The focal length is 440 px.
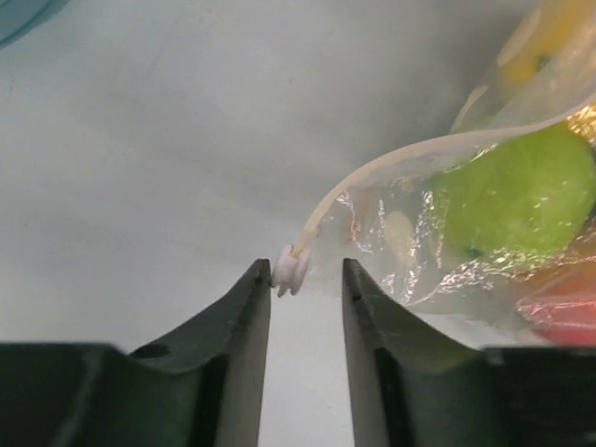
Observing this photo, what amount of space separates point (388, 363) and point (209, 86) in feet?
0.732

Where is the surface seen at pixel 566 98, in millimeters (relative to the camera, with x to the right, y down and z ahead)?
(117, -54, 185)

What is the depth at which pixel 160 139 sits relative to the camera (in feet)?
0.842

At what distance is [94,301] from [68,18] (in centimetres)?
16.3

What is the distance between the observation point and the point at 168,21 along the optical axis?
246mm

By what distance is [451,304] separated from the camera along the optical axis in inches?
9.63

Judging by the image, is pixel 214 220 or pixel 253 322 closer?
pixel 253 322

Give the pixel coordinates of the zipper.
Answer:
[397,159]

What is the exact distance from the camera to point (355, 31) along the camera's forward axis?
25.5 cm

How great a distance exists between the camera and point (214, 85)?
0.254 m

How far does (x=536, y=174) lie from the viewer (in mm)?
197

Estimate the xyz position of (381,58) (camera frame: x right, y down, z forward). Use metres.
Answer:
(0.050, -0.099, 0.259)

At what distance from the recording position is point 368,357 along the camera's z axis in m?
0.080

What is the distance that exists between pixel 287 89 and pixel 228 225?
0.089 metres

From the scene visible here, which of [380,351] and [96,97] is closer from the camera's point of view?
[380,351]

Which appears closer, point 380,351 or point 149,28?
point 380,351

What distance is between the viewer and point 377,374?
69mm

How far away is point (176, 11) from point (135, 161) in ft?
0.288
